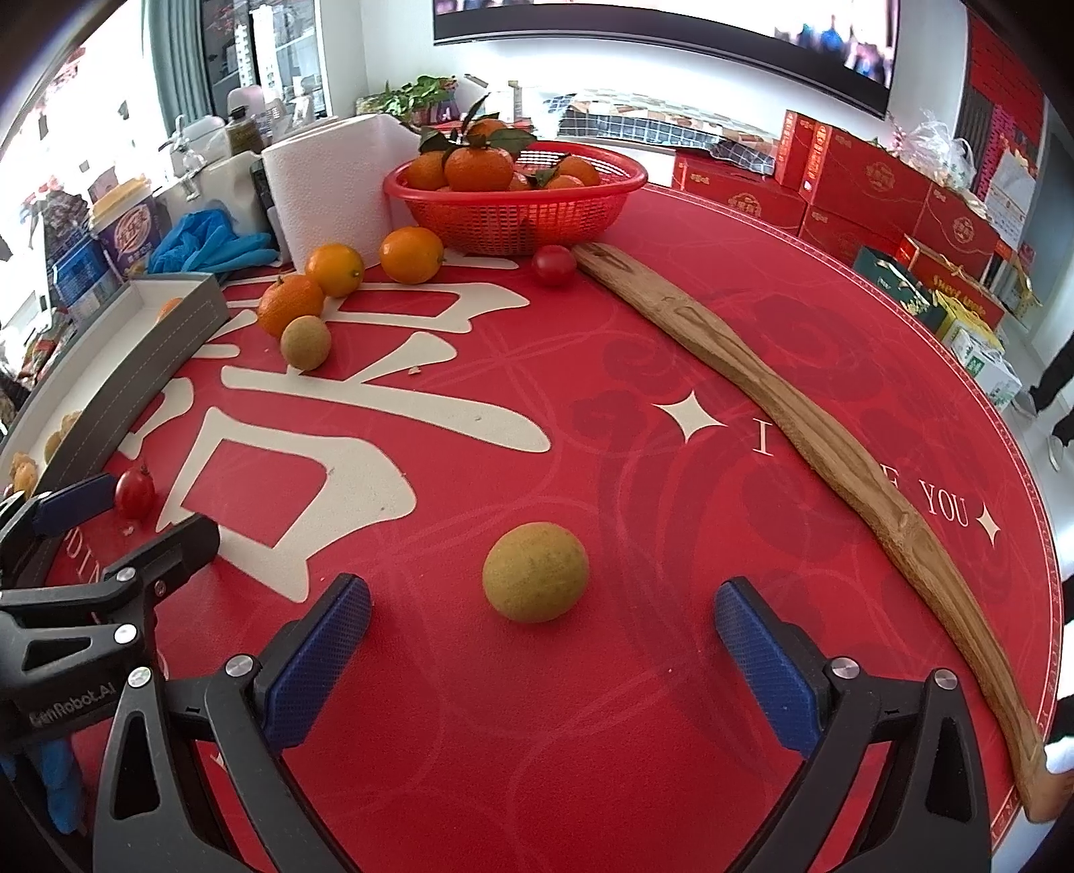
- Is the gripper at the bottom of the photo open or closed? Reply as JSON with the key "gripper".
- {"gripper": "open"}
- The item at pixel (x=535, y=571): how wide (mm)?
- 27 millimetres
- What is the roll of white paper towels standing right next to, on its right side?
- It is standing next to a red plastic basket of oranges.
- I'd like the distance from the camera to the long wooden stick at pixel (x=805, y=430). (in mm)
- 142 millimetres
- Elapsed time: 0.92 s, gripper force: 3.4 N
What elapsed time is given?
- 0.92 s
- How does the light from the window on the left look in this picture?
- The window area is very bright and looks overexposed.
